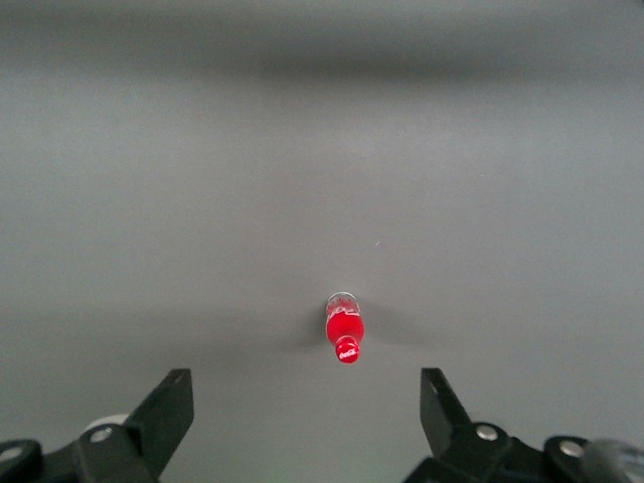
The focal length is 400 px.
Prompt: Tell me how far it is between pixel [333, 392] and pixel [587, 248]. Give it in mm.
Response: 466

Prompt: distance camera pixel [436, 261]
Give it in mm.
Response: 634

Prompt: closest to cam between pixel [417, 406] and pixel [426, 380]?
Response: pixel [426, 380]

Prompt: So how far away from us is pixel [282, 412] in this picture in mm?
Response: 670

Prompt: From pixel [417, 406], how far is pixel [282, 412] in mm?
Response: 229

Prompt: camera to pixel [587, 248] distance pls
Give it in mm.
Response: 631

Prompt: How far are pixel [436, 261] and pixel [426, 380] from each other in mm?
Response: 520

